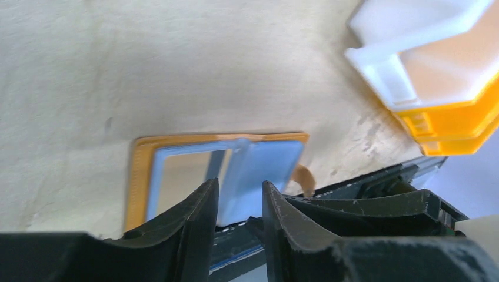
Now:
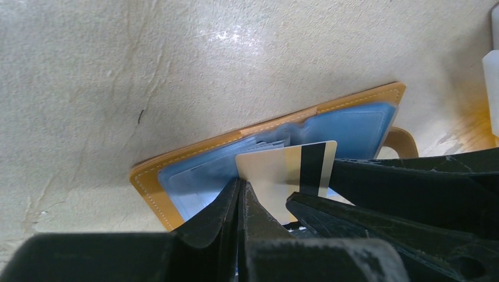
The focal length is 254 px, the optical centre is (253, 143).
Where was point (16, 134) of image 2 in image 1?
[16, 145]
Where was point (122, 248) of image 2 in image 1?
on the gripper
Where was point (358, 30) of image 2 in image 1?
[256, 45]
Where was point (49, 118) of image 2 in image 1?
[40, 131]
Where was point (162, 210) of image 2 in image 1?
[135, 203]
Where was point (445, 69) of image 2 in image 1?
[335, 65]
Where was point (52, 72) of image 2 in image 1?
[43, 96]
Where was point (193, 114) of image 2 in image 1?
[148, 118]
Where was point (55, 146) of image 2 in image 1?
[45, 153]
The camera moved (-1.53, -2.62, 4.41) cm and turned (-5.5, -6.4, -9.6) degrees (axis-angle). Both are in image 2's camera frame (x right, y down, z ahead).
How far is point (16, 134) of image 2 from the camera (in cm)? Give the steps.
Match in image 1: (16, 145)
Lens distortion: small
Without the rotation = (16, 145) rotated by (5.5, 6.4, 9.6) degrees = (67, 87)
Shift in x = 67 - 16 = 51 px
Pixels from centre = 67 - 253 = -186 px
Depth = (focal length * move right - pixels from centre * move ahead) / shift = (254 * (-1.53) - (-186) * 4.41) / 51 = (-388.62 - (-820.26)) / 51 = 431.64 / 51 = 8.5 cm
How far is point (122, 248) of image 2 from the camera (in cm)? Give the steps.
Match in image 1: it moves with the camera, so can't triangulate
Depth by eye ~ 3.1 cm
